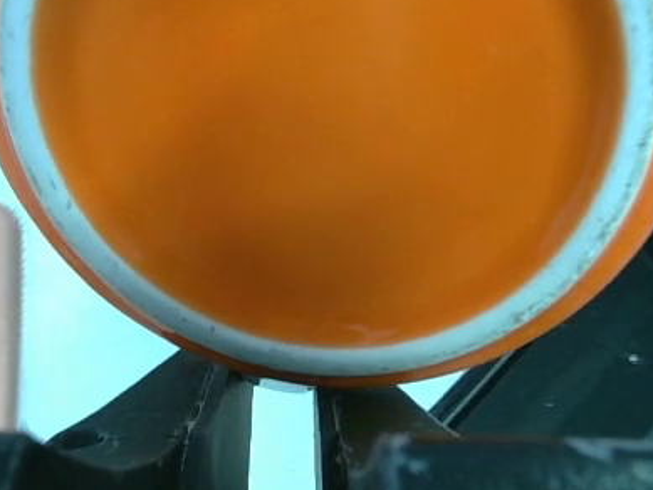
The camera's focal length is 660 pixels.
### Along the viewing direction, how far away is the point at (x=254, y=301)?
Approximately 87mm.

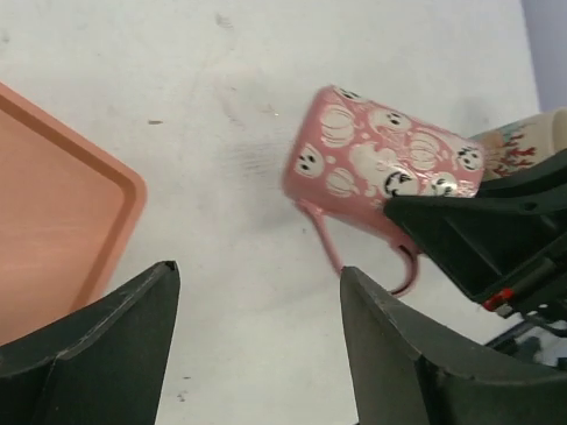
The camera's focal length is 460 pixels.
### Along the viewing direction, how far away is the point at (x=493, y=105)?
Approximately 722mm.

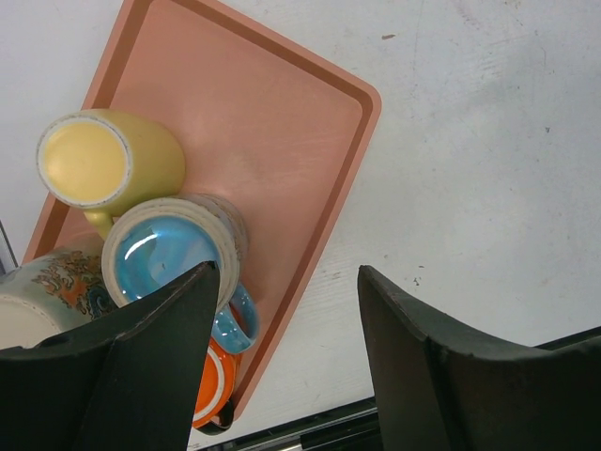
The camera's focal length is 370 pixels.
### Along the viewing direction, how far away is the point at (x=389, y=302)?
Approximately 101mm.

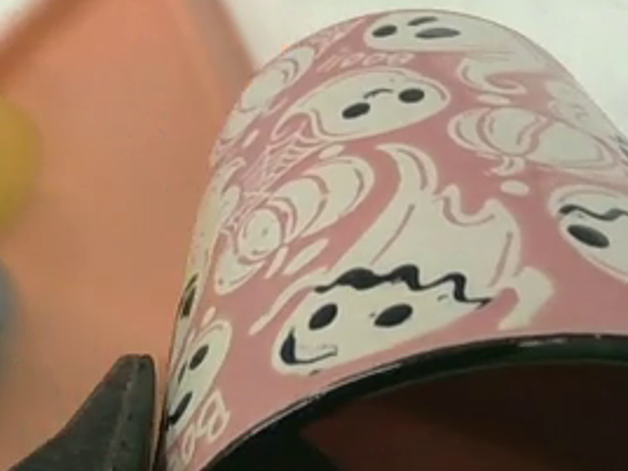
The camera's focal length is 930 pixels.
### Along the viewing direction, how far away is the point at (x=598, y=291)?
Approximately 93mm.

